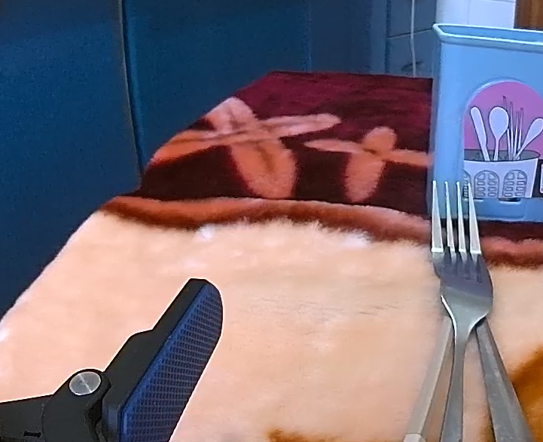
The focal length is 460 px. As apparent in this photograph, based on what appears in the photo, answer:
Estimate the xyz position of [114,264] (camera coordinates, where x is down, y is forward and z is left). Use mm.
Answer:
(24, 239, 84)

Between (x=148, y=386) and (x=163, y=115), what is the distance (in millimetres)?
720

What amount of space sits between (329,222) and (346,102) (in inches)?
8.85

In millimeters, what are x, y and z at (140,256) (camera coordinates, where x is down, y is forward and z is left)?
(20, 243, 71)

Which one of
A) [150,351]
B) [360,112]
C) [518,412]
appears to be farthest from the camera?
[360,112]

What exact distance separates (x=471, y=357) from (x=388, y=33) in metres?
1.249

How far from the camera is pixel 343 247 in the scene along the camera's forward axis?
235 mm

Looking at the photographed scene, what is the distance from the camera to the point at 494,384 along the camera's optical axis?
14.8 centimetres

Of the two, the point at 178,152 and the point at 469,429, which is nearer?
the point at 469,429

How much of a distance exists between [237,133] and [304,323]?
228 millimetres

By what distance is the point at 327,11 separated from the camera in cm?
99.8

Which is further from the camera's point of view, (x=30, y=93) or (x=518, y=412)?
(x=30, y=93)

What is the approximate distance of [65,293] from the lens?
0.221 metres

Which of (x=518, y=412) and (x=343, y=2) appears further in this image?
(x=343, y=2)

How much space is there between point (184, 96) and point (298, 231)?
590 mm

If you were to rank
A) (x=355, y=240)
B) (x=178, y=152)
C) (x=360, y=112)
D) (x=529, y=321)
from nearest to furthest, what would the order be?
1. (x=529, y=321)
2. (x=355, y=240)
3. (x=178, y=152)
4. (x=360, y=112)

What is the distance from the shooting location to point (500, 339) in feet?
0.550

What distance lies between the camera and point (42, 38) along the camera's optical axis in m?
0.547

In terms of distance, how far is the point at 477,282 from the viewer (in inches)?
7.47

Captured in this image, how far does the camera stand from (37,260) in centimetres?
64.7

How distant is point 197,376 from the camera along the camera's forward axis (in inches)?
4.11

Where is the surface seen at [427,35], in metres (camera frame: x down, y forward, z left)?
(-0.639, 1.443, -0.521)

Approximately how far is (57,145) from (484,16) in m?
1.405
